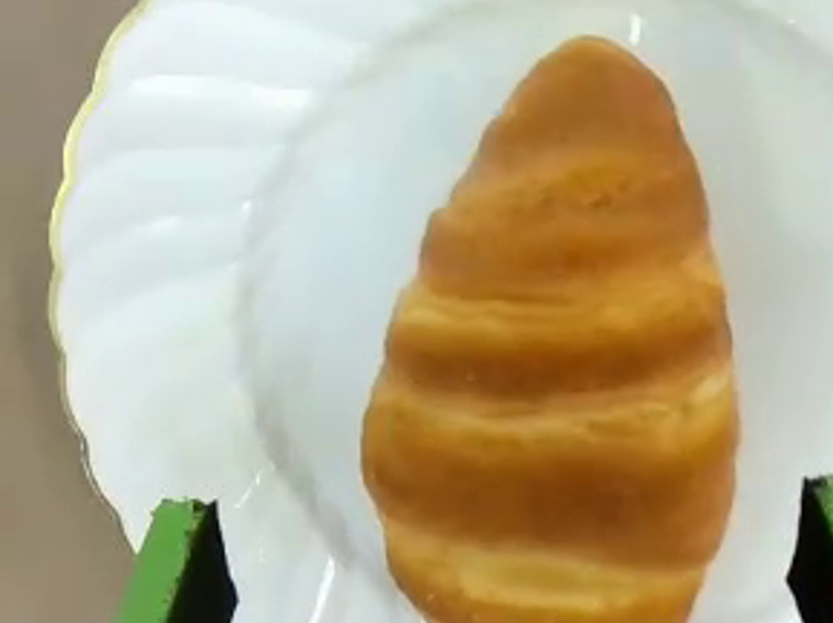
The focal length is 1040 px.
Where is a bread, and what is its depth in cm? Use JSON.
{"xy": [557, 385], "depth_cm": 16.4}
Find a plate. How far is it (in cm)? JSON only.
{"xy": [223, 90], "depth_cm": 19.3}
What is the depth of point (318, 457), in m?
0.215
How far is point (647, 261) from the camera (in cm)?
16.7
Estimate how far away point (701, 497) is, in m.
0.169
